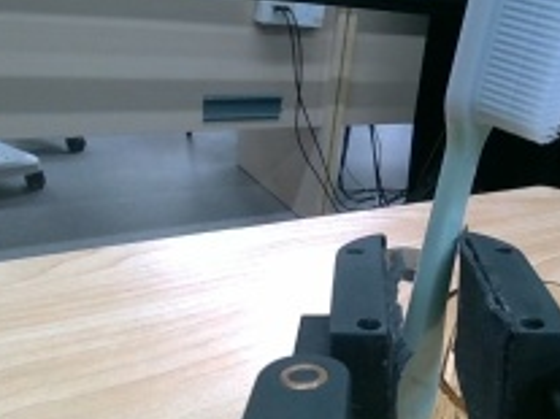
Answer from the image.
distant one of the surface at (366, 390), the surface at (325, 282) ... the surface at (325, 282)
the surface at (271, 344) z distance from camera ... 29.0 cm
3D distance between the surface at (366, 390) and the surface at (526, 390) ... 2.1 cm
